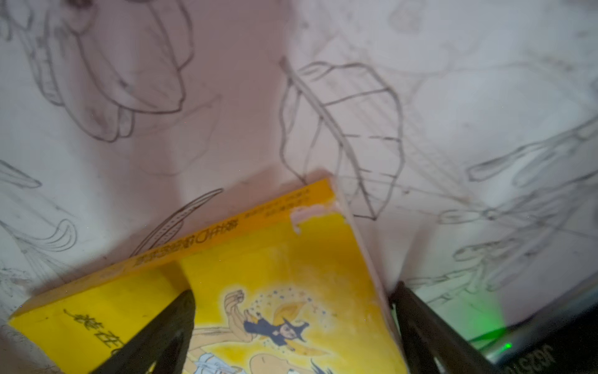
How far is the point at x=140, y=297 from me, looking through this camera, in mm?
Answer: Approximately 98 mm
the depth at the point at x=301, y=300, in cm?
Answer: Approximately 8.4 cm
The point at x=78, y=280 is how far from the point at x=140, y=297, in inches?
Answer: Approximately 2.0 in
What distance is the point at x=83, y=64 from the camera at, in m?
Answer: Approximately 0.067 m
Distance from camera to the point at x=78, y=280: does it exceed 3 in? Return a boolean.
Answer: True
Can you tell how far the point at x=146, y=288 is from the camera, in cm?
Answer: Approximately 9.5 cm
